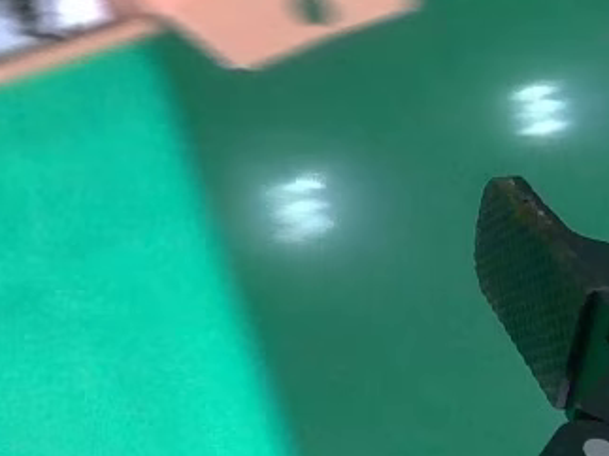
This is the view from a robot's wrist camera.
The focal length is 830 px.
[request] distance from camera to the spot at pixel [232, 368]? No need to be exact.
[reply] 49 centimeters
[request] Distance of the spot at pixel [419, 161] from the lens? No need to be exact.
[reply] 59 centimeters
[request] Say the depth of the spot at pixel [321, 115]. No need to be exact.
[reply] 54 centimeters
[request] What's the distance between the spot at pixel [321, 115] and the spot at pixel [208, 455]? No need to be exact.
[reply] 22 centimeters
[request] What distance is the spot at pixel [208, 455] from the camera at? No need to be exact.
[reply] 47 centimeters
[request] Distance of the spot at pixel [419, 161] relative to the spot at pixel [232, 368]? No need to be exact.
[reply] 20 centimeters
